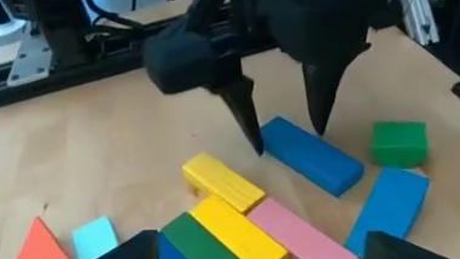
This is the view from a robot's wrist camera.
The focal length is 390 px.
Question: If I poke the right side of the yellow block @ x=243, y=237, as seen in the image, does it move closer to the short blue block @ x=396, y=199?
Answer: no

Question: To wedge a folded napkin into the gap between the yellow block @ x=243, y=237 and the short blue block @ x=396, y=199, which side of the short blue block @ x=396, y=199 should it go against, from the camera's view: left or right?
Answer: left

